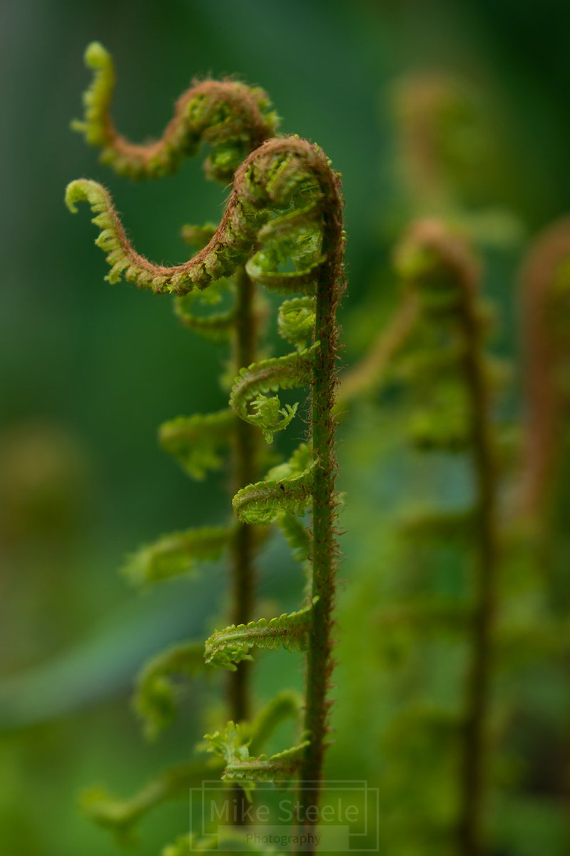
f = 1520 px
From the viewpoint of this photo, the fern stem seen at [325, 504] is 33 cm away.
